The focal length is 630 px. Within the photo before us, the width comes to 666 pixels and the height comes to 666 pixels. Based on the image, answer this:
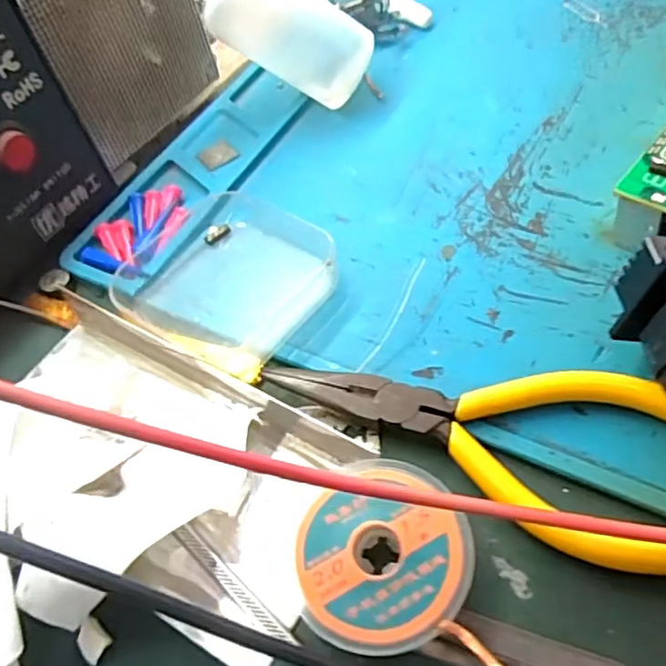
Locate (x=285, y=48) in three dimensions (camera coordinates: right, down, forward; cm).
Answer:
(-1.9, -11.6, 26.1)

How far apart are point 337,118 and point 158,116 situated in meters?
0.077

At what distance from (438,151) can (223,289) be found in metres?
0.103

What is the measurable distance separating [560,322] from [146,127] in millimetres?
189

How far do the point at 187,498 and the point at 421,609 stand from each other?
7.4cm

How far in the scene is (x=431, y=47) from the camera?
0.298 m

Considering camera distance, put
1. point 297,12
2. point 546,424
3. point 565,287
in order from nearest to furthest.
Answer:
point 546,424, point 565,287, point 297,12

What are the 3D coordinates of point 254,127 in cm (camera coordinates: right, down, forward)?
(-3.3, -8.9, 27.7)

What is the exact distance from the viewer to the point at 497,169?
0.791 ft

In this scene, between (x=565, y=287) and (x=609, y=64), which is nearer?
(x=565, y=287)

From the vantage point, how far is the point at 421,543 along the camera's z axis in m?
0.152

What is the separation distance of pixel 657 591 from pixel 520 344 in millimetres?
78

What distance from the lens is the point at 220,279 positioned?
0.229m

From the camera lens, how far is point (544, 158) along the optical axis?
24.0 centimetres

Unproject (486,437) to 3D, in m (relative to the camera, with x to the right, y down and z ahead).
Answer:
(0.044, 0.030, 0.175)

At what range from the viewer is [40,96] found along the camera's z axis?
0.221m

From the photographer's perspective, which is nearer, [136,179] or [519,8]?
[136,179]

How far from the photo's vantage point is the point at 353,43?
0.263 m

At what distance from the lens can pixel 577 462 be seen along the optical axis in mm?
166

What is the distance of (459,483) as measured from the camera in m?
0.166

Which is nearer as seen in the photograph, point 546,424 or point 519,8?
point 546,424

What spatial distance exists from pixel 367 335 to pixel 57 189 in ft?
0.419

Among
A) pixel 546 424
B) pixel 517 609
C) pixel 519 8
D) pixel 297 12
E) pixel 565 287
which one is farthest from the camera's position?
pixel 519 8
